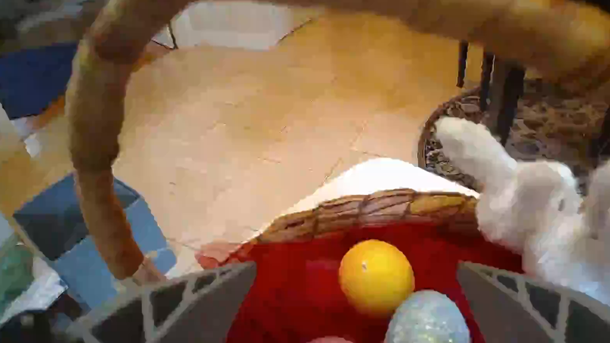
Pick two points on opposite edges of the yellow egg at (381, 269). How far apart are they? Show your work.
Physical size ≈ 3.7 cm
Edges: (350, 302), (400, 250)
Size in pixels = √((400 - 350)² + (302 - 250)²) = 72 px
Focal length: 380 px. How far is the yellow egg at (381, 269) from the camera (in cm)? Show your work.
Depth = focal length × physical size / size in pixels = 380 × 3.7 / 72 = 19.5 cm
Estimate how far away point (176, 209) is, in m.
1.574
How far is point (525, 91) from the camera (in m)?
2.174
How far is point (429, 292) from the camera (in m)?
0.174
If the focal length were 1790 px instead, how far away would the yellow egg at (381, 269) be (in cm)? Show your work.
Depth = focal length × physical size / size in pixels = 1790 × 3.7 / 72 = 92.0 cm
